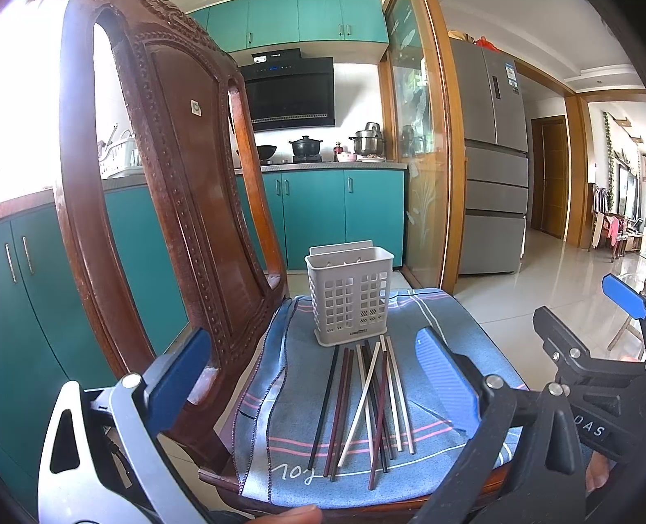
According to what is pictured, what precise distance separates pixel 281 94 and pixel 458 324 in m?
1.941

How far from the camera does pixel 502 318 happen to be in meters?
1.144

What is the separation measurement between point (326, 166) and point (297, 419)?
152.2 centimetres

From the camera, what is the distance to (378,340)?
0.438 meters

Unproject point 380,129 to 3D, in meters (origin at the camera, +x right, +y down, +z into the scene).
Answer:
(0.476, -1.071, 1.797)

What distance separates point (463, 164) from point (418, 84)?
55.6 cm

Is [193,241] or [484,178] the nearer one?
[193,241]

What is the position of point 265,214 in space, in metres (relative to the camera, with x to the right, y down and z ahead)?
(-0.110, -0.091, 0.469)

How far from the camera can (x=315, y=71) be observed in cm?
146.4

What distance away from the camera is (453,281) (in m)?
1.363

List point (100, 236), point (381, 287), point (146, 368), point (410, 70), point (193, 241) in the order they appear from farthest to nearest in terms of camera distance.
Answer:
1. point (410, 70)
2. point (381, 287)
3. point (193, 241)
4. point (146, 368)
5. point (100, 236)

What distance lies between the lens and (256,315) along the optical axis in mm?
370

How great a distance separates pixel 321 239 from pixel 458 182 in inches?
38.33

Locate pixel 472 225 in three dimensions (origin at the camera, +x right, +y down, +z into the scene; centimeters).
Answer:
(103.0, -24.7, 149.9)

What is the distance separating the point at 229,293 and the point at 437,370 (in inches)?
10.69

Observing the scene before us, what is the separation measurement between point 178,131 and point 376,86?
2.192m

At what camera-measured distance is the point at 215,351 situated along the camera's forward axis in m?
0.250

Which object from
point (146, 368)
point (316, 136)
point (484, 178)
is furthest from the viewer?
point (316, 136)

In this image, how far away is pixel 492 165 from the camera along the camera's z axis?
135.6 cm

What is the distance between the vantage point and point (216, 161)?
31.2 cm

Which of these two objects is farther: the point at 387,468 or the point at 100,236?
the point at 387,468

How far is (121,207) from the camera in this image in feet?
2.161

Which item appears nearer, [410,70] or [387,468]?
[387,468]
